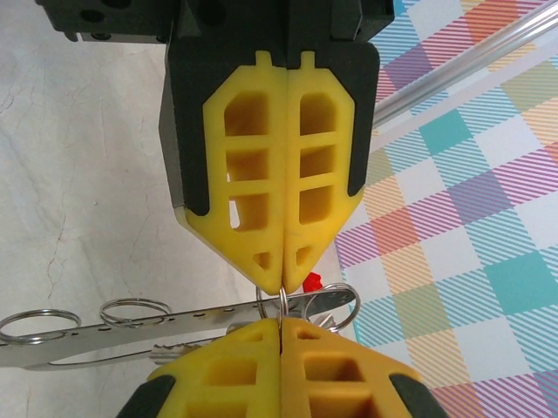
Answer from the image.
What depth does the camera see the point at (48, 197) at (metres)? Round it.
about 0.30 metres

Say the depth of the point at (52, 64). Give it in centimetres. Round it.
about 36 centimetres

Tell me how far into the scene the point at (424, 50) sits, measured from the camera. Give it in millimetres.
about 733 millimetres

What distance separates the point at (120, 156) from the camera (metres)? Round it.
about 0.39 metres

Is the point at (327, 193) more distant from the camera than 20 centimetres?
no

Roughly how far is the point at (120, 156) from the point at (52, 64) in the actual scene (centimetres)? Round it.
about 12 centimetres

